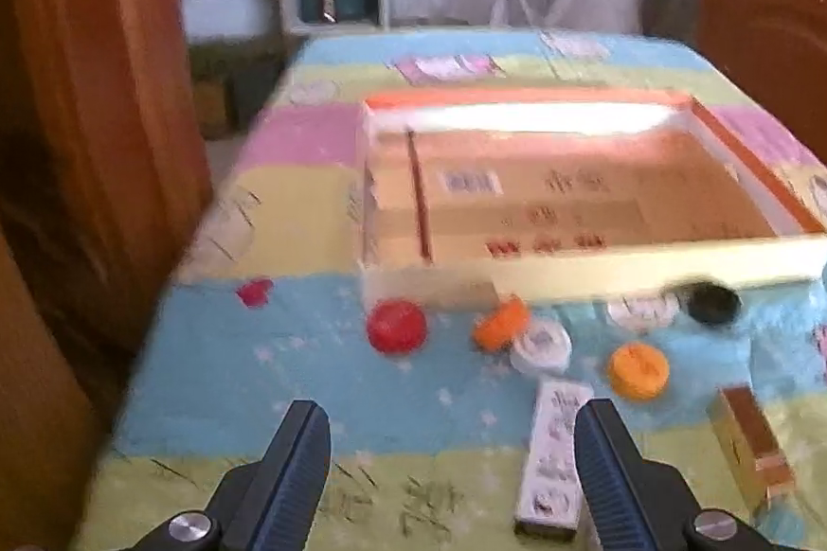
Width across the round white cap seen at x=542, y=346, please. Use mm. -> 29 mm wide.
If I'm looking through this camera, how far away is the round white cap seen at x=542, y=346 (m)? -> Maybe 0.279 m.
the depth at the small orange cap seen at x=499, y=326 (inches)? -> Somewhere near 10.9 in.
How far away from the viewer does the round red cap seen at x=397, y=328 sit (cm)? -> The round red cap seen at x=397, y=328 sits about 28.6 cm away.
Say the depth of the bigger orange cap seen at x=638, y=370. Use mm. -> The camera is 267 mm from the bigger orange cap seen at x=638, y=370.
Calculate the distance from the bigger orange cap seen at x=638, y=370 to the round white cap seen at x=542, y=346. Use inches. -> About 1.9 in, straight-line.
